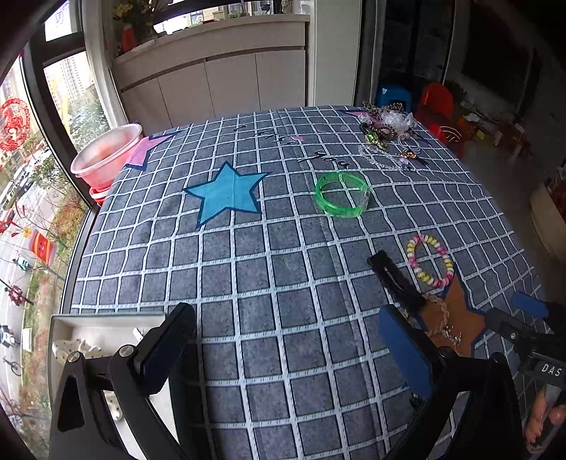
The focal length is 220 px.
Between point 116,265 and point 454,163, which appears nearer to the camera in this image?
point 116,265

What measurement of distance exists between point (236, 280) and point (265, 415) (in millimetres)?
137

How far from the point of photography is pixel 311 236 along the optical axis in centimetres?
24.9

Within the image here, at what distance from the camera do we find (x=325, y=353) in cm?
17.6

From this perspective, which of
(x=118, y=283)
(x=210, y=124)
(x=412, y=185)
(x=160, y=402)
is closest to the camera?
(x=160, y=402)

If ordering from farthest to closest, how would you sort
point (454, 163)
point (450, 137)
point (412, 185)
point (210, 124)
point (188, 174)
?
point (450, 137), point (210, 124), point (454, 163), point (188, 174), point (412, 185)

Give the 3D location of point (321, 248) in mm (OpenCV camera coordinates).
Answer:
(39, 7, 239)

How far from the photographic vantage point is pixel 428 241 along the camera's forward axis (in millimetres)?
239

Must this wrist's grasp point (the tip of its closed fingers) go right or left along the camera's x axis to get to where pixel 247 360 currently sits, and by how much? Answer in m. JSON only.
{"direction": "left", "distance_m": 0.034}

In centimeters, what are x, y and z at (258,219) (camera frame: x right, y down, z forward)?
(-3.3, -2.7, 26.2)

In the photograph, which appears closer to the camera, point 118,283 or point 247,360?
point 247,360

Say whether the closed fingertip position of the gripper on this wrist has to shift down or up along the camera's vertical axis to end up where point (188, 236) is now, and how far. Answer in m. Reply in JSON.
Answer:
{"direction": "up", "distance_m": 0.041}

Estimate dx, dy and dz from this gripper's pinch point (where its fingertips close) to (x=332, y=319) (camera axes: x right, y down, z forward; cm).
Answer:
(4.4, 3.8, 6.3)

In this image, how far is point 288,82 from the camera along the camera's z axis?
106.0 cm

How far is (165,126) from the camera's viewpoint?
1.09 meters

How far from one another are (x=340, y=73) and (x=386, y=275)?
1252mm

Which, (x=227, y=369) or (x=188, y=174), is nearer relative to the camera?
(x=227, y=369)

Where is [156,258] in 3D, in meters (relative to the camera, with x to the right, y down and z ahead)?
(-0.160, 0.020, 0.236)

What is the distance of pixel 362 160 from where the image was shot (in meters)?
0.34

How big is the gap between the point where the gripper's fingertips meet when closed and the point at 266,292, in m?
0.09

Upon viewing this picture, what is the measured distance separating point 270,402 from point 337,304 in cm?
11.2

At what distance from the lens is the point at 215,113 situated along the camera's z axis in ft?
3.71

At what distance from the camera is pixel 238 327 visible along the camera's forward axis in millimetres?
192

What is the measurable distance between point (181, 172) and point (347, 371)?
37.2 cm

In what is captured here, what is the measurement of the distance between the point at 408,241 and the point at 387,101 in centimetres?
138.9

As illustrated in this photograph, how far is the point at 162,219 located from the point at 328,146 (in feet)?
0.98

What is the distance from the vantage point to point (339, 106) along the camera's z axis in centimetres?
47.7
